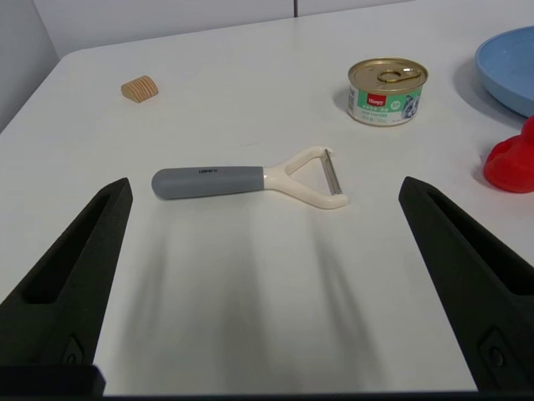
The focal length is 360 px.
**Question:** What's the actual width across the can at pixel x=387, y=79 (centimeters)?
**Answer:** 5.7 cm

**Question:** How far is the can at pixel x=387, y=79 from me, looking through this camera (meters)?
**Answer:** 0.308 m

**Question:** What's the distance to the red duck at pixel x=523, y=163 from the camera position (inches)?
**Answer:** 9.1 in

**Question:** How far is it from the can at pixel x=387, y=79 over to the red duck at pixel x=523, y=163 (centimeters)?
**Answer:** 12.6 cm

